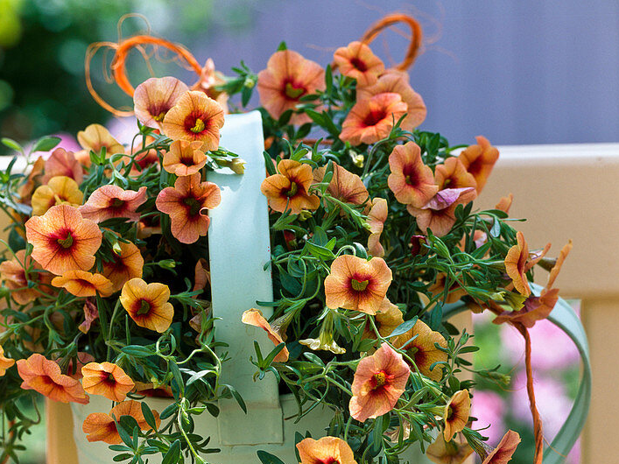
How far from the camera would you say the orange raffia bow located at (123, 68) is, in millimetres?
~685 millimetres

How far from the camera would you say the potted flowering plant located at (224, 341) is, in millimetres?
~562 millimetres

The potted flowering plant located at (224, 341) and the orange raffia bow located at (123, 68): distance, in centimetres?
~18.7 centimetres

